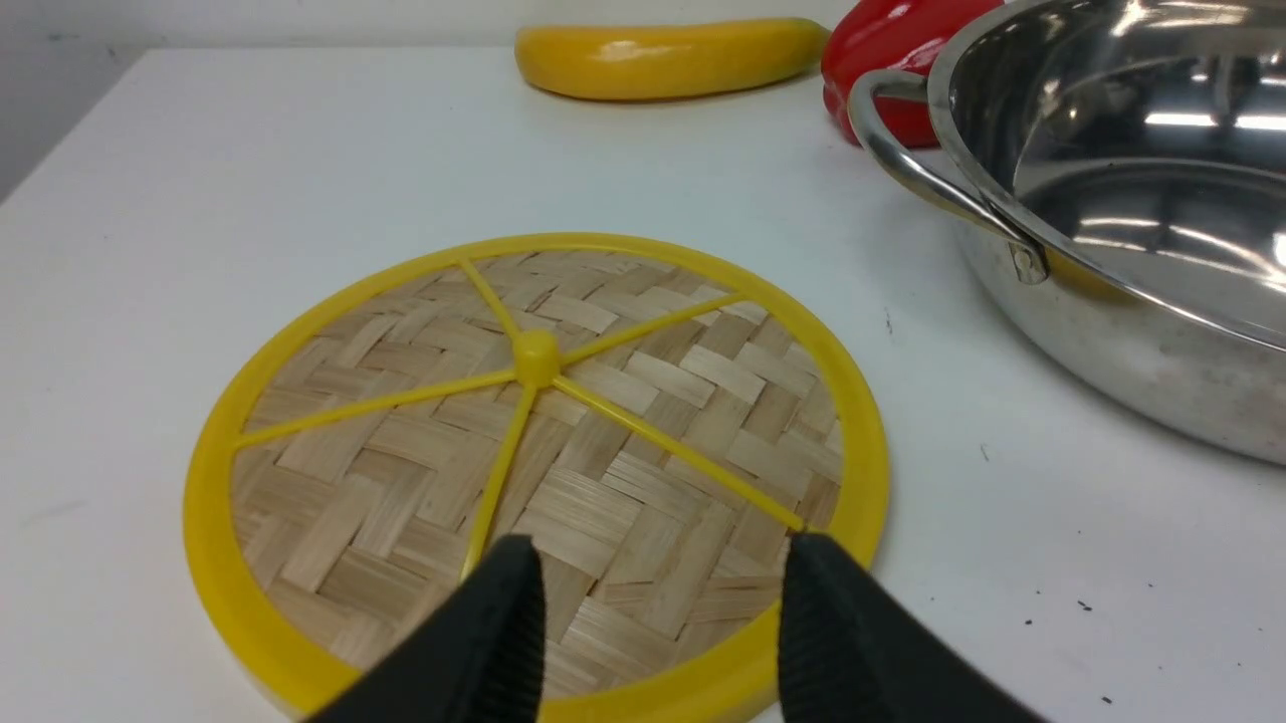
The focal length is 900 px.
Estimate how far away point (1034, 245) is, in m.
0.28
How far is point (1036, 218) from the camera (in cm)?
28.1
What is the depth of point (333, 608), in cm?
24.3
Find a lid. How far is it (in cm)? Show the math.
Location: (603, 432)
Edge pixels: (191, 462), (891, 491)
Apparent span = sqrt((891 - 191)^2 + (491 - 462)^2) = 701 px
Real span ≈ 21.6 cm
Distance from the camera = focal length * real span / apparent span = 900 * 21.6 / 701 = 27.7 cm
